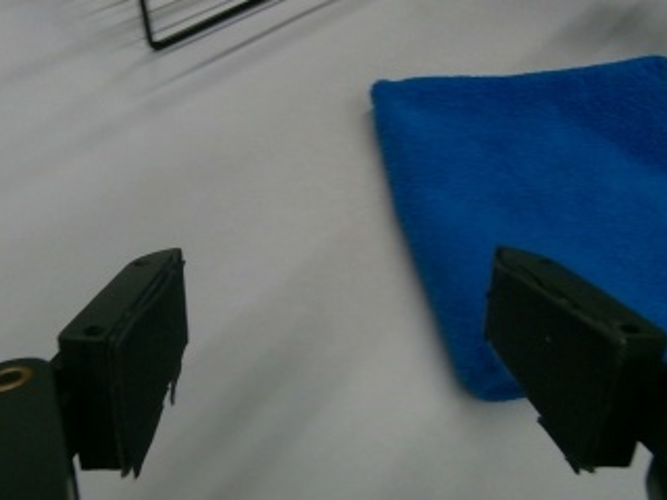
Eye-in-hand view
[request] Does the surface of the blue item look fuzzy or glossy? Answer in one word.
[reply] Fuzzy
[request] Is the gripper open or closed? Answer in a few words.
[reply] It is open.
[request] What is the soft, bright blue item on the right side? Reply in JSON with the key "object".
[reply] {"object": "cloth"}
[request] Estimate the true distance between the cloth seen at 567,196 and pixel 151,390.
[reply] 0.200 metres
[request] Order pixel 411,390 and the cloth seen at 567,196 by distance to the camera: which is closest?
[reply] pixel 411,390
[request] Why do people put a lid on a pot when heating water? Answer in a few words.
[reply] To heat it faster
[request] How far from the camera would you say pixel 613,28 is?
[reply] 0.329 metres
